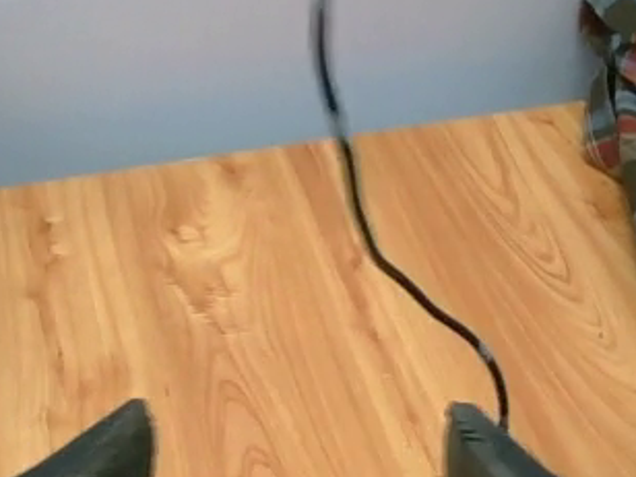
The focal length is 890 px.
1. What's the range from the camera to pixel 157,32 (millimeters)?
564 millimeters
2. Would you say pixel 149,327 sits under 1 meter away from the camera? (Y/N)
Y
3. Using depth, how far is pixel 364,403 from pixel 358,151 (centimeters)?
20.2 centimeters
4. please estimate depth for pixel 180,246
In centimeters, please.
52.3 centimeters
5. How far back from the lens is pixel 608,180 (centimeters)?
58.2 centimeters
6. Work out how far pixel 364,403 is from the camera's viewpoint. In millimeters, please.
449 millimeters
